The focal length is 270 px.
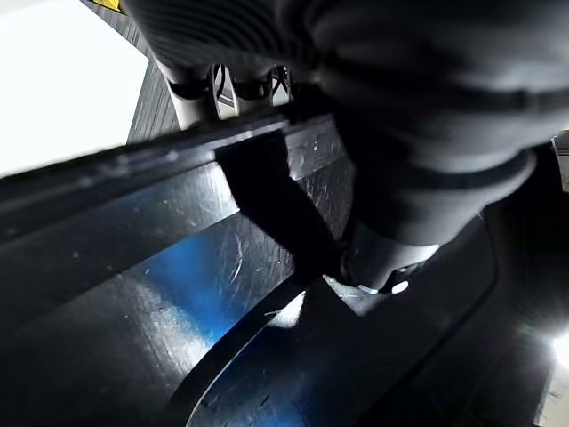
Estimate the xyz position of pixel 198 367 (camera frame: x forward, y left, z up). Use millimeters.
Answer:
(122, 42, -68)

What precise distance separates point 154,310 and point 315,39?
0.321 ft

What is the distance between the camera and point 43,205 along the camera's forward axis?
6.9 centimetres

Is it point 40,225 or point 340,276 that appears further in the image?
point 340,276

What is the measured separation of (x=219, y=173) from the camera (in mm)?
78

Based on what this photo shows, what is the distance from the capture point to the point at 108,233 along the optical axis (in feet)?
0.267

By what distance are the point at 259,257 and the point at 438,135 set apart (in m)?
0.083

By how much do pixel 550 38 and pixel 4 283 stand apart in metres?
0.137

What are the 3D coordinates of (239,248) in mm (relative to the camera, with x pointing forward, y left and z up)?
(113, 22, -12)

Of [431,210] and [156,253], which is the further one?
[156,253]

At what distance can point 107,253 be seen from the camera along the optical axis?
0.086 metres

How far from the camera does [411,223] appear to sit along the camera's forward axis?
0.230 ft

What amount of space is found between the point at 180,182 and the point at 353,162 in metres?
0.049

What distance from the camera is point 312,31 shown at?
0.061 m

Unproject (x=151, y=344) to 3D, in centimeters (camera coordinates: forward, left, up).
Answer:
(9.7, 5.1, -4.5)

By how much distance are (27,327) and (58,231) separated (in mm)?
34

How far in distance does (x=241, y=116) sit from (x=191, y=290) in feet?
0.227

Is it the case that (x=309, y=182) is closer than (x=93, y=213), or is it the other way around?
(x=93, y=213)

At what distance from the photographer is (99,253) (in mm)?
85

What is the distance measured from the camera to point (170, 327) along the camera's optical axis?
0.331ft

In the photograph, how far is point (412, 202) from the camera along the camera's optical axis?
2.63 inches
